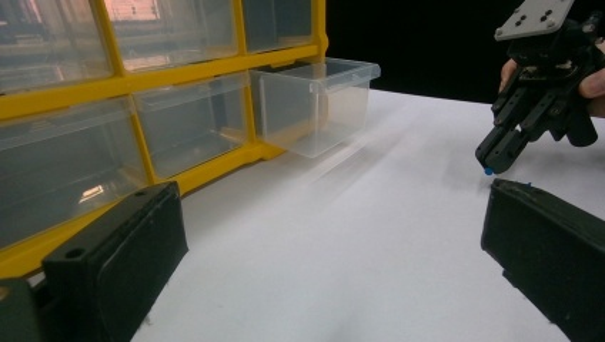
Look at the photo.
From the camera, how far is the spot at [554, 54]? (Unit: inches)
Approximately 10.9in.
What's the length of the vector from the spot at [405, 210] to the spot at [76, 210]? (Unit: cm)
Best guess: 27.2cm.
